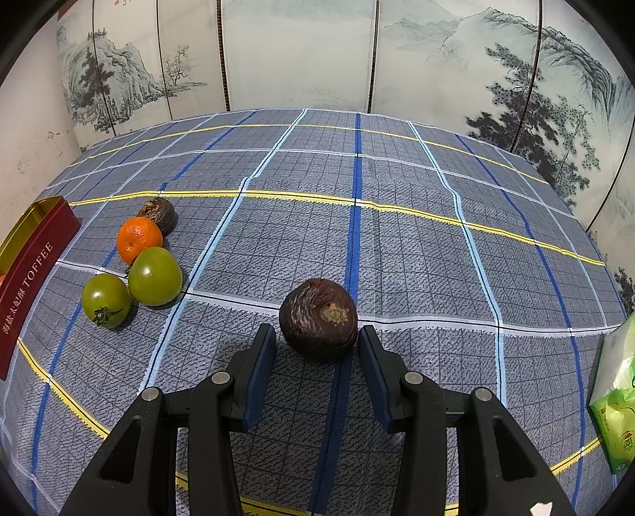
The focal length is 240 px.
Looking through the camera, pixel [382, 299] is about 141 mm away.
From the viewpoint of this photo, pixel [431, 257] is 163 mm away.
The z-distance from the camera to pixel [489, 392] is 60 mm.
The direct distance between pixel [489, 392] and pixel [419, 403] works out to 28 mm.
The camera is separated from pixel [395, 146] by 295 mm.
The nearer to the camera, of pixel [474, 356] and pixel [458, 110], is pixel [474, 356].
